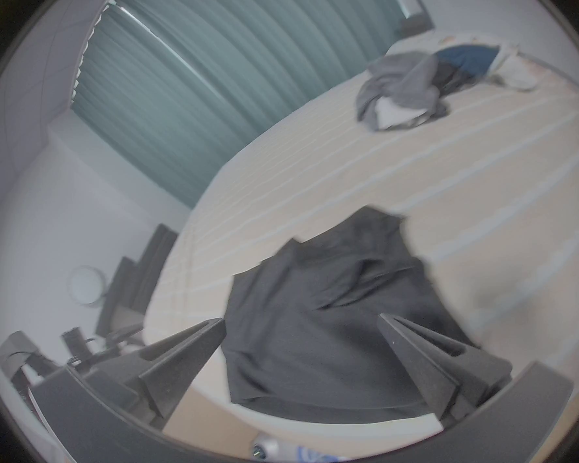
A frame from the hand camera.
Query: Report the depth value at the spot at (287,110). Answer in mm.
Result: 1323
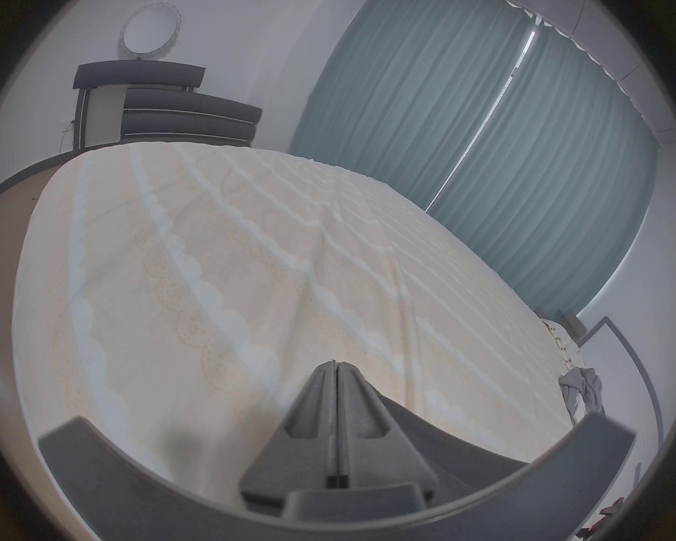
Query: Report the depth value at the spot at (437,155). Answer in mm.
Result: 1217
